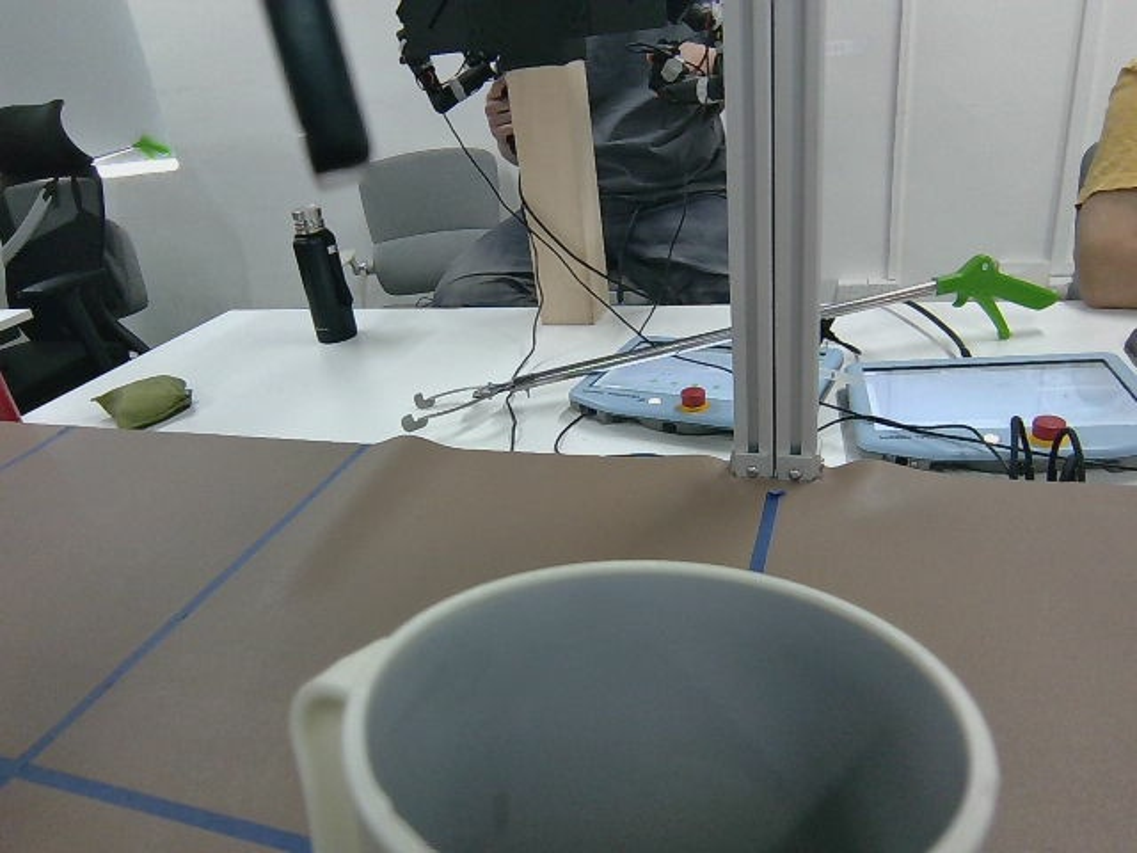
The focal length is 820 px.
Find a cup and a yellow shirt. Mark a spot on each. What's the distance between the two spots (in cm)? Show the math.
Cup: pixel (590, 706), depth ~ 14.9 cm
Yellow shirt: pixel (1107, 169), depth ~ 110.7 cm
Difference across the image ~ 82.4 cm
Depth difference = 110.7 - 14.9 = 95.8 cm
Total distance = sqrt(difference across the image**2 + depth difference**2) = sqrt(82.4**2 + 95.8**2) = 126.4 cm
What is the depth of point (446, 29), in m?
1.216
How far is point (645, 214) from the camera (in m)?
1.589
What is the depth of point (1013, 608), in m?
0.500
